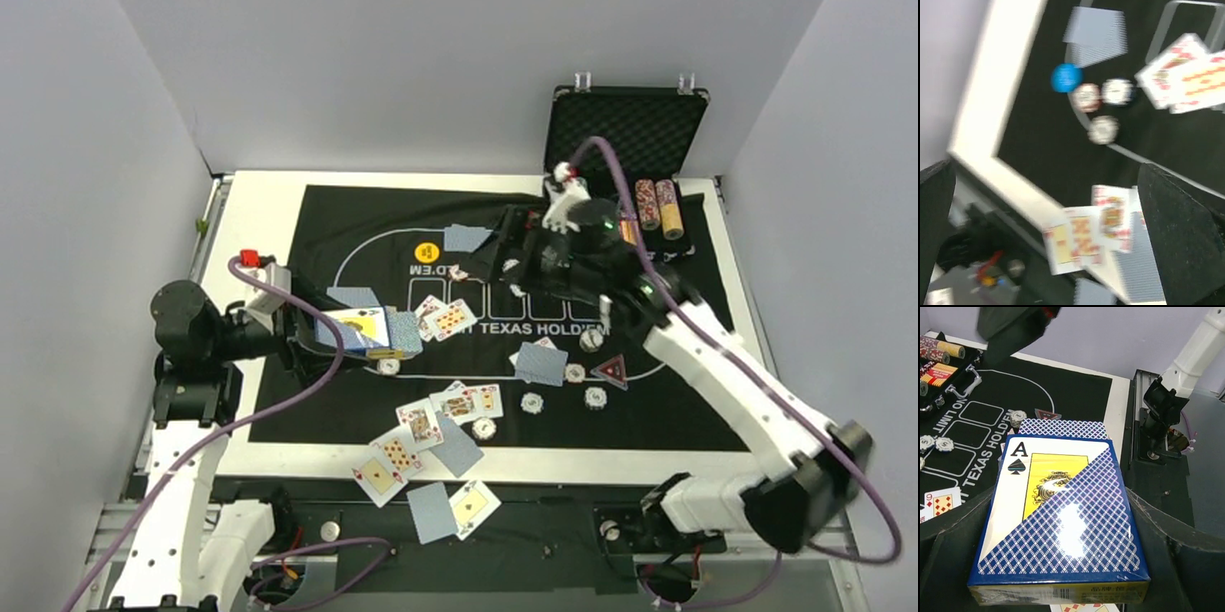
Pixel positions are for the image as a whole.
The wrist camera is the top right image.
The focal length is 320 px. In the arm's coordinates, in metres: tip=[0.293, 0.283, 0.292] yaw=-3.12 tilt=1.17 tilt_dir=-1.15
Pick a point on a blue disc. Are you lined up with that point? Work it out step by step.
Blue disc: at (1066, 77)
Going straight down, the gripper lands at: (1220, 172)
Offset right in the picture ≈ -0.226 m
Offset up in the picture ≈ 0.159 m
Picture right, in the arm's axes = (cos(yaw), sin(yaw)) = (cos(-3.12), sin(-3.12)) = (-1.000, -0.022)
Picture up, in the arm's axes = (-sin(yaw), cos(yaw)) = (0.022, -1.000)
Move = offset right × picture right + offset up × picture up = -0.226 × (-1.000, -0.022) + 0.159 × (0.022, -1.000) = (0.229, -0.154) m
Goal = tip + move = (0.293, 0.283) + (0.229, -0.154) = (0.522, 0.129) m
Length of the move = √(0.229² + (-0.154)²) = 0.276 m
Lined up (within 0.02 m)? 0.276 ≥ 0.02, so no
